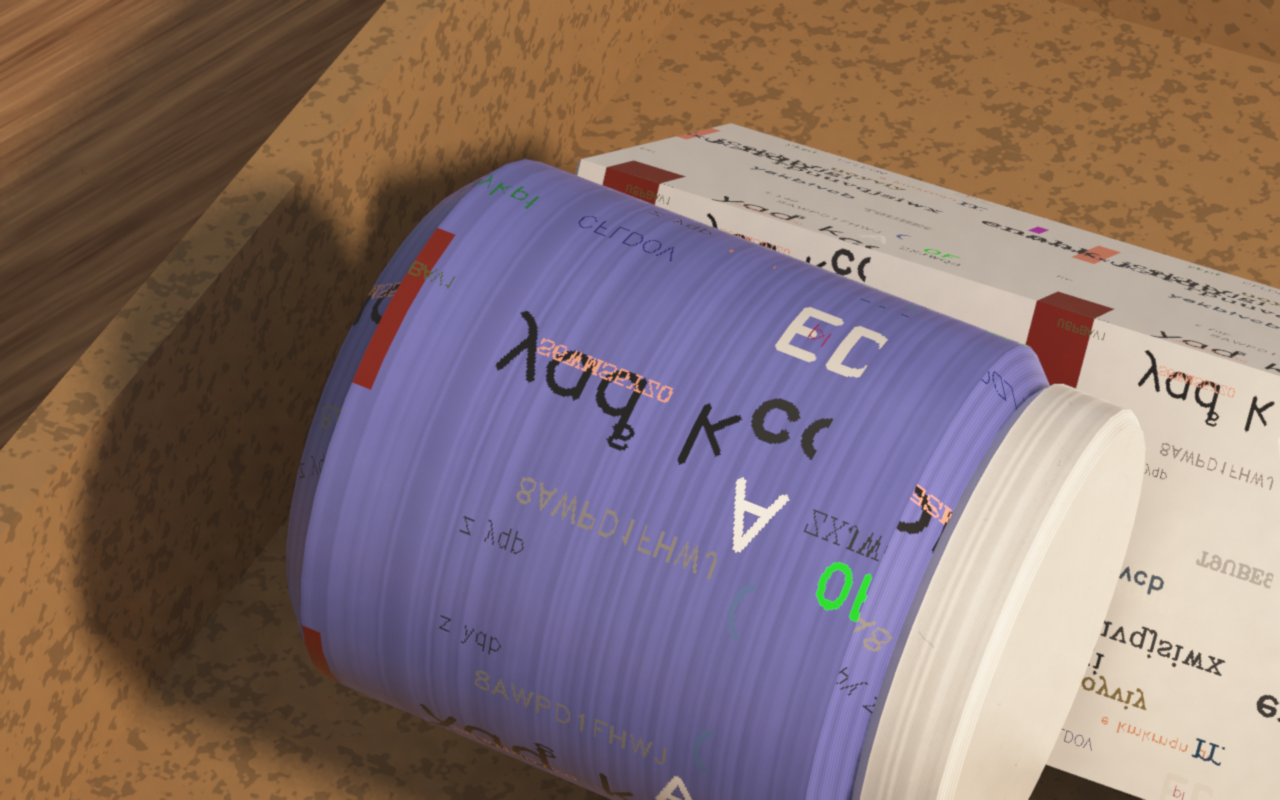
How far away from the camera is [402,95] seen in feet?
2.374

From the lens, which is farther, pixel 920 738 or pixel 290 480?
pixel 290 480

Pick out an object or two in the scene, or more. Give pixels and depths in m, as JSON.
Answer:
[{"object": "jar", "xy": [701, 511], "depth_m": 0.561}]

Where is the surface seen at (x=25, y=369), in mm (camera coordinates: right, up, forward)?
(-121, 6, 769)

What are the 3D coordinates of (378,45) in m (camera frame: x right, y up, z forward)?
(-0.048, 0.066, 0.721)

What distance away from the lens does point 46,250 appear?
794mm

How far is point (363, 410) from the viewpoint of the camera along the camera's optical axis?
1.890 feet

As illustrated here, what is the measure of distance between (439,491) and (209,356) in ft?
0.397

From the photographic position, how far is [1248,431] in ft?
2.025

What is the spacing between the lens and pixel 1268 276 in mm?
778

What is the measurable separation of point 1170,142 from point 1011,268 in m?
0.170

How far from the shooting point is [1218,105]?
816 millimetres

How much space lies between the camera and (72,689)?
0.673 metres

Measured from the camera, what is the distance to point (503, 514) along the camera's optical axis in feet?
1.868

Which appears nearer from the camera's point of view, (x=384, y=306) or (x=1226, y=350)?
(x=384, y=306)

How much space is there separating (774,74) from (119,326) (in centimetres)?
20.5

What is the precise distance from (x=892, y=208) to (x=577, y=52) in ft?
0.458

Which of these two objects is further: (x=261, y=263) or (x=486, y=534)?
(x=261, y=263)
